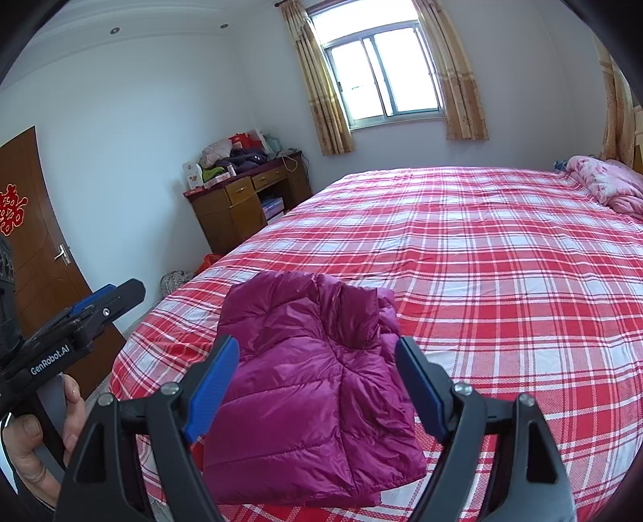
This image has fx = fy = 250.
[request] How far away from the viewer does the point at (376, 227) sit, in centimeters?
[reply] About 72 centimeters.
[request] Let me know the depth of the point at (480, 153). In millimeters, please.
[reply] About 1564 millimeters.
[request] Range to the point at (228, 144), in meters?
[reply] About 2.07 meters.
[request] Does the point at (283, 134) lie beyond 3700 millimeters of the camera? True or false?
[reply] False.
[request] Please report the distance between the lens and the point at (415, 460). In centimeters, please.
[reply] About 15 centimeters.
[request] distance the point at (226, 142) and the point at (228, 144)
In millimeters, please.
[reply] About 44 millimeters.
